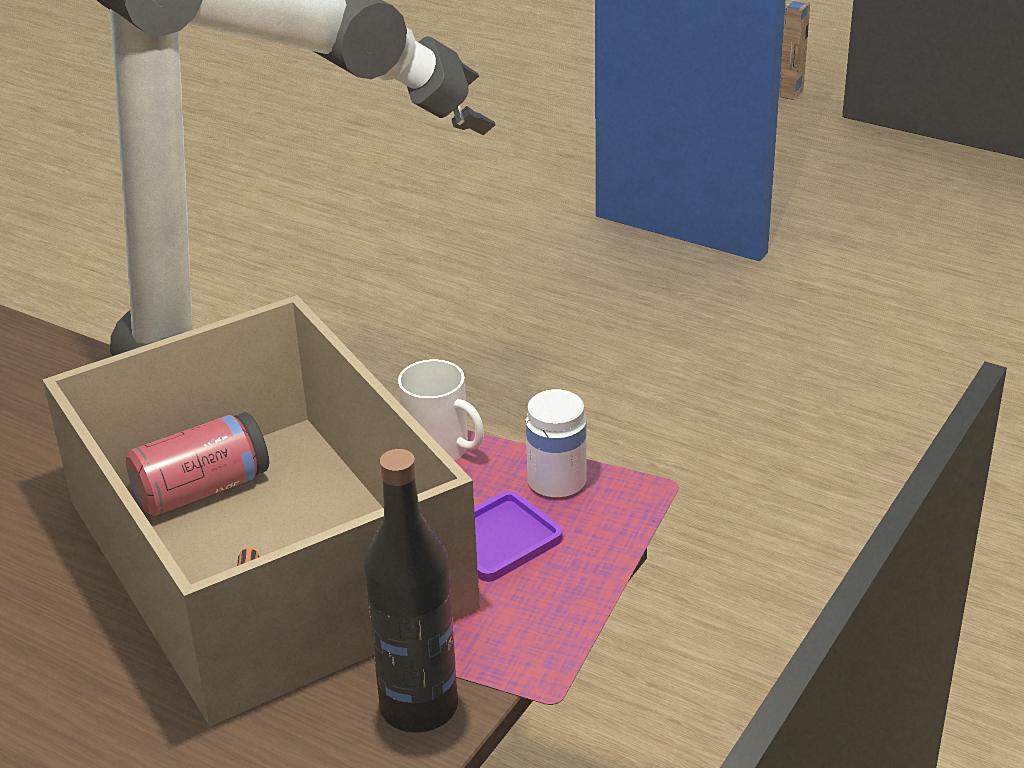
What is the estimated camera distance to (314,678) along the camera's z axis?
1640mm

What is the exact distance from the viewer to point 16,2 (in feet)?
16.508

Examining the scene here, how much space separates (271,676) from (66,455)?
37.9 centimetres

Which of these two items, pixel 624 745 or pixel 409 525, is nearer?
pixel 409 525

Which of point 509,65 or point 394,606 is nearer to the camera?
point 394,606

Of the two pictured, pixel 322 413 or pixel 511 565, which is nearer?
pixel 511 565

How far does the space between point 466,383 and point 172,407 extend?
59.74 inches

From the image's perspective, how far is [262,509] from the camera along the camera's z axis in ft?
6.079

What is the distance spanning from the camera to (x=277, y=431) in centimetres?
196.9

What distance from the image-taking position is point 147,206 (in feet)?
5.894

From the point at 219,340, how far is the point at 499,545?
0.391m

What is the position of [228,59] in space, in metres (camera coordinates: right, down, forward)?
(-0.793, -0.907, 4.655)

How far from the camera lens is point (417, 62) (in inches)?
76.91

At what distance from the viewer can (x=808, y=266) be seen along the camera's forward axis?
12.087 ft

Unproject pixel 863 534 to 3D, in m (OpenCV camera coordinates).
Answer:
(0.624, 0.267, 2.954)

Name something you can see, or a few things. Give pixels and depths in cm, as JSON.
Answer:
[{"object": "mug", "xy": [440, 404], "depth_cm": 186.4}]

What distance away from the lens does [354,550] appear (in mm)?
1582

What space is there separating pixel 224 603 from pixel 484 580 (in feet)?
1.062
